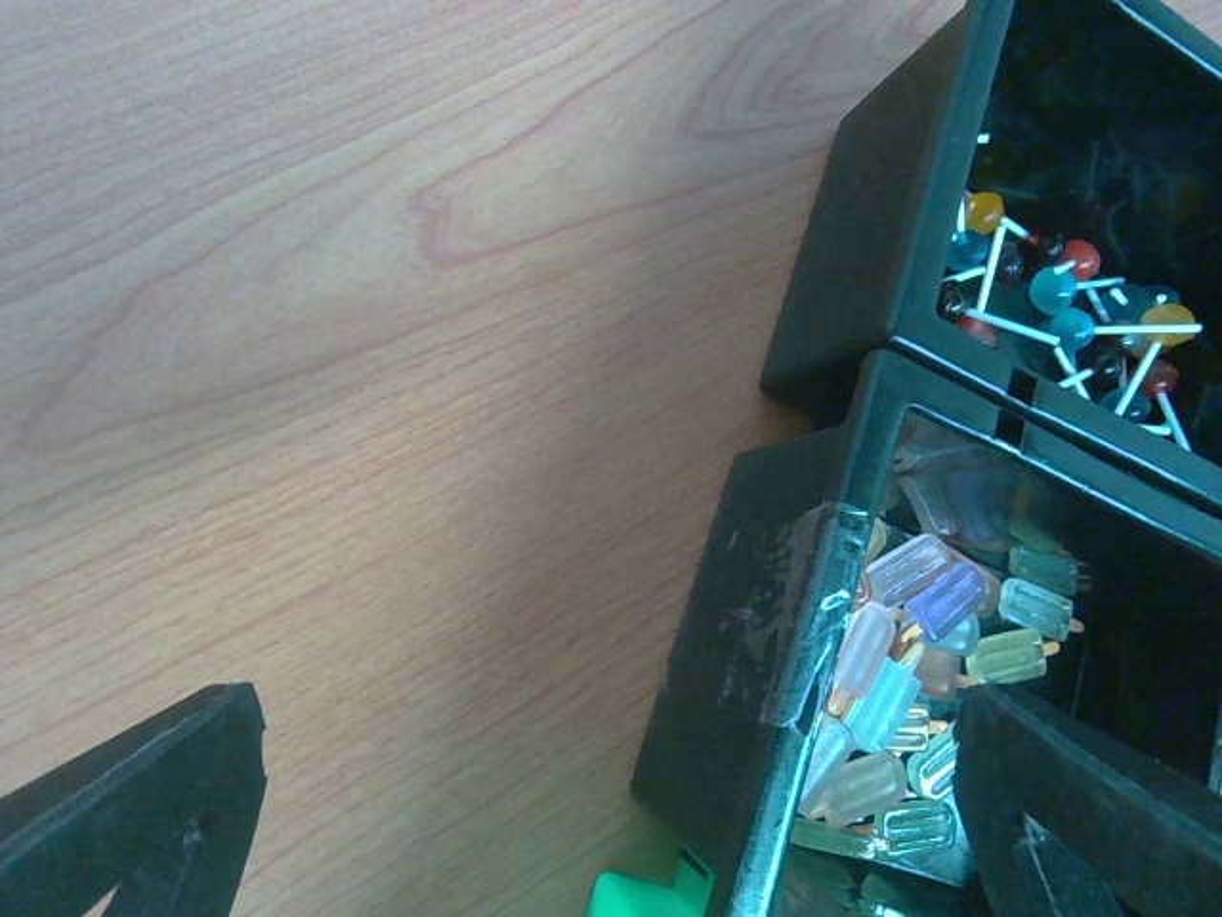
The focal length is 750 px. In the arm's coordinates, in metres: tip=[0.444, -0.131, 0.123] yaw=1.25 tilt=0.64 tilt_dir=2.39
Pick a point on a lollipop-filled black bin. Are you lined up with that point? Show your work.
Lollipop-filled black bin: pixel (1093, 96)
Going straight down, the gripper lands at: (487, 649)
Offset right in the image ≈ 0.159 m
Offset up in the image ≈ 0.153 m
Image right, in the arm's axes = (cos(yaw), sin(yaw)) = (cos(1.25), sin(1.25)) = (0.315, 0.949)
Image up, in the arm's axes = (-sin(yaw), cos(yaw)) = (-0.949, 0.315)
Move = offset right × image right + offset up × image up = 0.159 × (0.315, 0.949) + 0.153 × (-0.949, 0.315) = (-0.095, 0.199) m
Target = tip + move = (0.444, -0.131) + (-0.095, 0.199) = (0.349, 0.068) m
Length of the move = √((-0.095)² + 0.199²) = 0.221 m
Lined up (within 0.02 m)? 0.221 ≥ 0.02, so no
